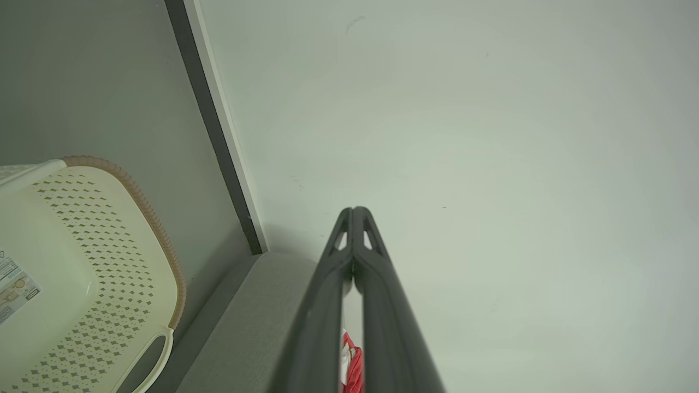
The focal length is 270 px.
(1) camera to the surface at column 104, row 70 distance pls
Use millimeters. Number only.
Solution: 399
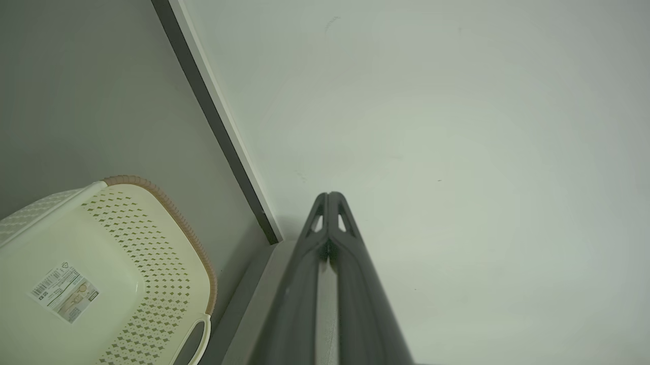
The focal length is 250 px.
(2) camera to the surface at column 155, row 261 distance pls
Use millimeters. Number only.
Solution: 447
